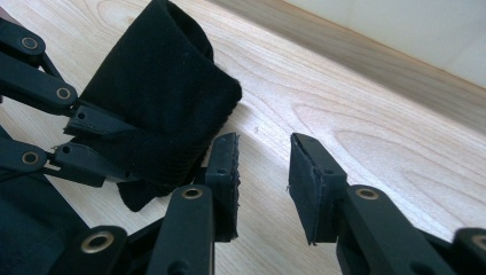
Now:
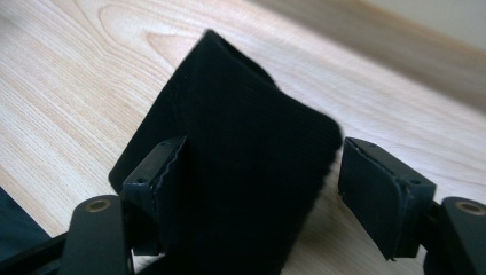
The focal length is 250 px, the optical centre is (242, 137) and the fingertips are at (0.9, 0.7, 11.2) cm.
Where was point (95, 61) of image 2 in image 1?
[89, 36]
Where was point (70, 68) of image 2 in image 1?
[70, 41]
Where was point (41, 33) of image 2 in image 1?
[53, 18]
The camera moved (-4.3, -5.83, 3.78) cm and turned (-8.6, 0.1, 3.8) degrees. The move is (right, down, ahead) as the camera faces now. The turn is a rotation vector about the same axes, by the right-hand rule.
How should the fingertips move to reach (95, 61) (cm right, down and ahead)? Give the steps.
Match in image 1: (89, 36)
Lens distortion: small
Corrected for the turn = (89, 36) rotated by (8.6, -0.1, -3.8) degrees = (69, 1)
Shift in y = 1 − 61 = -60 px
Pixels from centre = 1 − 137 = -136 px
Depth = (focal length × move down − pixels from centre × move ahead) ÷ shift = (250 × (-5.83) − (-136) × 3.78) ÷ (-60) = (-1457.5 − (-514.08)) ÷ (-60) = -943.42 ÷ (-60) = 15.7 cm
Right of the camera = (x − centre x) × depth ÷ focal length = (95 − 242) × 15.7 ÷ 250 = -9.2 cm
Down from the camera = (y − centre y) × depth ÷ focal length = (61 − 137) × 15.7 ÷ 250 = -4.8 cm
From the fingertips = (right, down, depth) − fingertips = (-9.2, -4.8, 15.7) − (0.9, 0.7, 11.2) = (-10.1, -5.5, 4.5) cm
Between the fingers? no
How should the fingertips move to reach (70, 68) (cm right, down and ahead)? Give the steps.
Match in image 1: (70, 41)
Lens distortion: small
Corrected for the turn = (70, 41) rotated by (8.6, -0.1, -3.8) degrees = (50, 8)
Shift in y = 8 − 68 = -60 px
Pixels from centre = 8 − 137 = -129 px
Depth = (focal length × move down − pixels from centre × move ahead) ÷ shift = (250 × (-5.83) − (-129) × 3.78) ÷ (-60) = (-1457.5 − (-487.62)) ÷ (-60) = -969.88 ÷ (-60) = 16.2 cm
Right of the camera ≈ -11.3 cm
Down from the camera ≈ -4.5 cm
From the fingertips = (right, down, depth) − fingertips = (-11.3, -4.5, 16.2) − (0.9, 0.7, 11.2) = (-12.2, -5.2, 5.0) cm
Between the fingers? no
